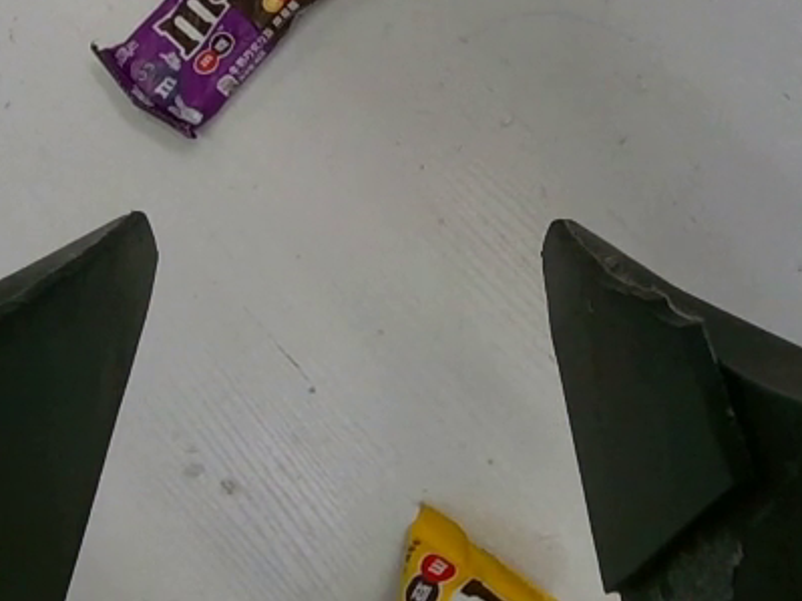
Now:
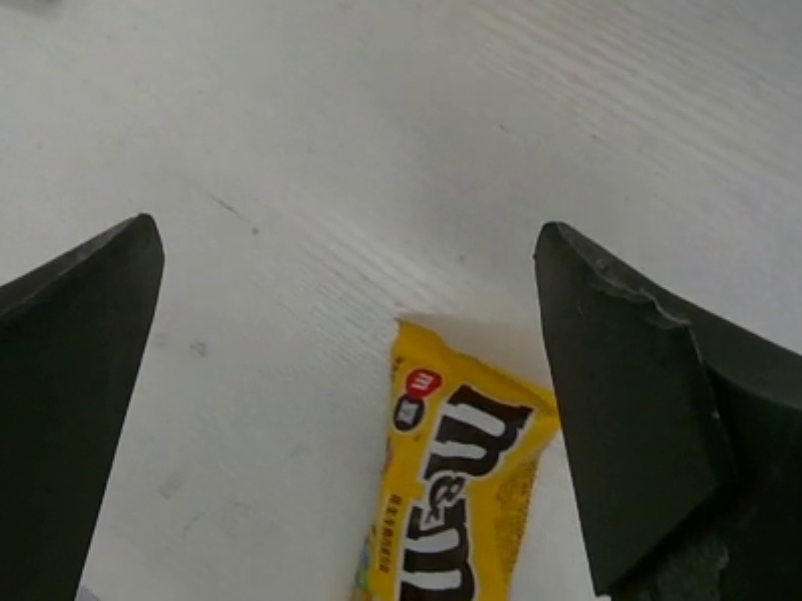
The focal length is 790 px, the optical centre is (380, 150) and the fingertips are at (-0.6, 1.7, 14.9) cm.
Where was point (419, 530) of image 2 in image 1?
out of view
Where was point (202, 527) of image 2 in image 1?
out of view
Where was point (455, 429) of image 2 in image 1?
out of view
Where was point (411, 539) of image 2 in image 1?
out of view
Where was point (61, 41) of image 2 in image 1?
[190, 181]
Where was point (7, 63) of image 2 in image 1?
[135, 186]
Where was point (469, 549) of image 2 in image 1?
out of view
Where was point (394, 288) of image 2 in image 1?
[424, 474]
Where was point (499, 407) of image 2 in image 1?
out of view
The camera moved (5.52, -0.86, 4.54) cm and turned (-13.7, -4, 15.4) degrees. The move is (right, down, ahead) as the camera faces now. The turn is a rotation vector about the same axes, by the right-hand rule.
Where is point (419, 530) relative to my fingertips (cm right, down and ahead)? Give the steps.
In image 1: out of view, so can't triangulate
Estimated depth: about 23.0 cm
Right of the camera = (x - centre x) * depth / focal length = (419 - 380) * 23.0 / 790 = 1.1 cm
Down from the camera = (y - centre y) * depth / focal length = (530 - 150) * 23.0 / 790 = 11.1 cm
From the fingertips = (right, down, depth) - fingertips = (1.1, 11.1, 23.0) - (-0.6, 1.7, 14.9) = (1.7, 9.4, 8.1) cm
If I closed now, would that point be between the fingertips? no
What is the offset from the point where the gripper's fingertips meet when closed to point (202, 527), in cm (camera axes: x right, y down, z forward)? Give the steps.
In image 1: out of view, so can't triangulate
Estimated depth: about 28.5 cm
Right of the camera = (x - centre x) * depth / focal length = (202 - 380) * 28.5 / 790 = -6.4 cm
Down from the camera = (y - centre y) * depth / focal length = (527 - 150) * 28.5 / 790 = 13.6 cm
From the fingertips = (right, down, depth) - fingertips = (-6.4, 13.6, 28.5) - (-0.6, 1.7, 14.9) = (-5.8, 11.9, 13.6) cm
If I closed now, would that point be between the fingertips? no
